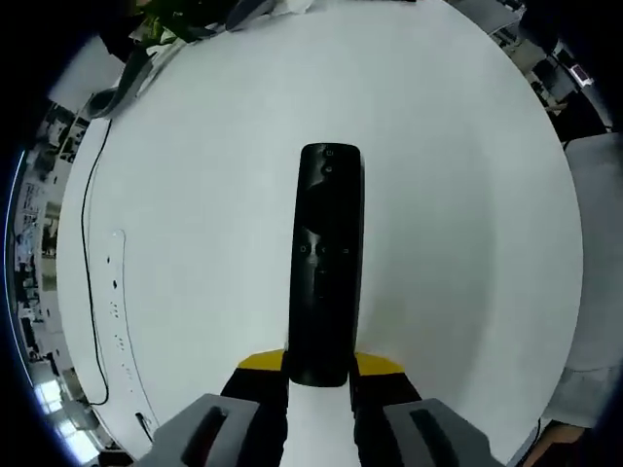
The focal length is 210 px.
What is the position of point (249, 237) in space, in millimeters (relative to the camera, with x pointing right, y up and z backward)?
(-47, 7, -130)

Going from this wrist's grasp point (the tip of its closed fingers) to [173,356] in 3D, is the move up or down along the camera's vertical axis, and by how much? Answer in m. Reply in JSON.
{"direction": "down", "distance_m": 0.047}

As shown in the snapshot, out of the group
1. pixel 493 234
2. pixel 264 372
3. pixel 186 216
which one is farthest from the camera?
pixel 186 216

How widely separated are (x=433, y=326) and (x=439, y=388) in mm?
59

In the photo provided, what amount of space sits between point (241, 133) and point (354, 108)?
3.54 inches

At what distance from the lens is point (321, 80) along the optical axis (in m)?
0.133

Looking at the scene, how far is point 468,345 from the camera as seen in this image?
0.369 ft

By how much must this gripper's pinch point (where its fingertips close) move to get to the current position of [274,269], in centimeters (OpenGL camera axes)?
(-2.8, 3.8, -0.3)

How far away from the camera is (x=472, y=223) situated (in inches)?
4.62

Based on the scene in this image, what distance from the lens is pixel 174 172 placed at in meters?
0.139

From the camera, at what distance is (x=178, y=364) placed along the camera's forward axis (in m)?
0.131

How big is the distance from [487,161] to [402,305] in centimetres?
13.8

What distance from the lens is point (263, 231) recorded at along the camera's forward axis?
0.129 metres

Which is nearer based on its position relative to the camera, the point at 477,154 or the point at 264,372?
the point at 264,372

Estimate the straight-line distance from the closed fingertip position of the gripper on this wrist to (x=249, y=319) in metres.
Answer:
0.046

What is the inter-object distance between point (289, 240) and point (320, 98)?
0.116 metres

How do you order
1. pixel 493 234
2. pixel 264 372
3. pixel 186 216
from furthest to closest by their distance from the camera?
pixel 186 216 → pixel 493 234 → pixel 264 372

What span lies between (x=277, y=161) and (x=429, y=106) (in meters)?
0.135

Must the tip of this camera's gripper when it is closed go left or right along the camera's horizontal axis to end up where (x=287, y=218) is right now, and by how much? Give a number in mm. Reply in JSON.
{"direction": "left", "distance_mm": 19}

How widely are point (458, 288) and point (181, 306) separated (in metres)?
0.207

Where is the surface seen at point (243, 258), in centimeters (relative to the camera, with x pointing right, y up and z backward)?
(-5.2, -0.6, -12.9)

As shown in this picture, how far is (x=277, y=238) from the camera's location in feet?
0.420

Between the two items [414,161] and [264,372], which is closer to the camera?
[264,372]

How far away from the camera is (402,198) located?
0.402 feet

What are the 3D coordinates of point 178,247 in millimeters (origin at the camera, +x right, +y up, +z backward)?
(-114, 1, -135)

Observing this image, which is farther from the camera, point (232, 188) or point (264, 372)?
point (232, 188)

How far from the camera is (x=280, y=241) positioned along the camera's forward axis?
0.128 meters
